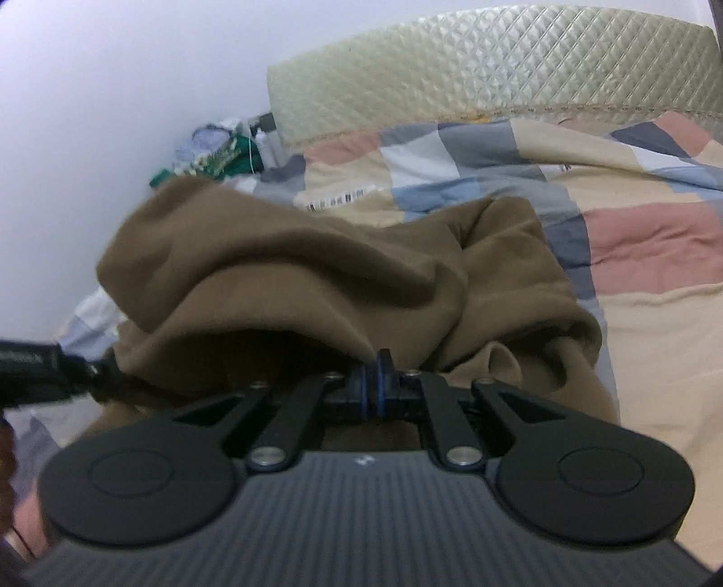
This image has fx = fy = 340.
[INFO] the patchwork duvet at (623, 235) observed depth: 36.0 cm
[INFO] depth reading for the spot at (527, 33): 73.4 cm
